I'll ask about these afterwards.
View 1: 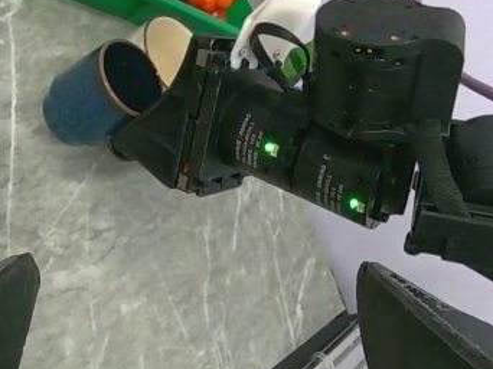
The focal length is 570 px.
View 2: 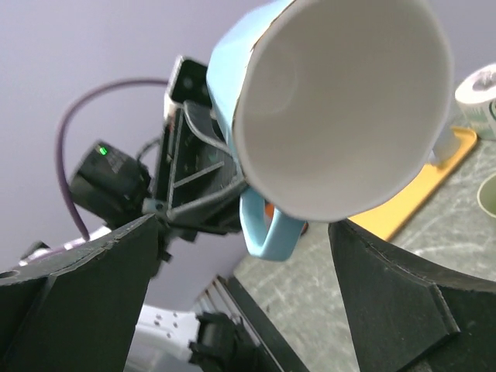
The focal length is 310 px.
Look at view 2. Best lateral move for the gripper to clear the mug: left.
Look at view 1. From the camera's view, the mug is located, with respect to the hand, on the left.
